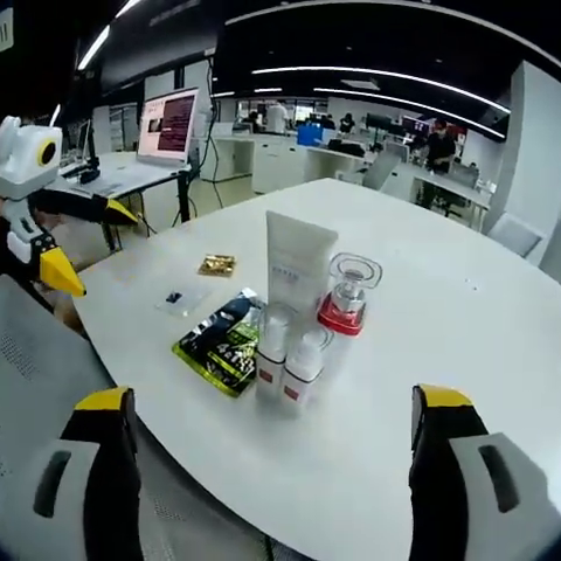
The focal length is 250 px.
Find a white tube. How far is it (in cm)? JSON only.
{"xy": [299, 246], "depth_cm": 18.2}
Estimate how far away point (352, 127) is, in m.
4.453
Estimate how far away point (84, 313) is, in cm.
32.7
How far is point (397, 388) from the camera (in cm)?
26.2
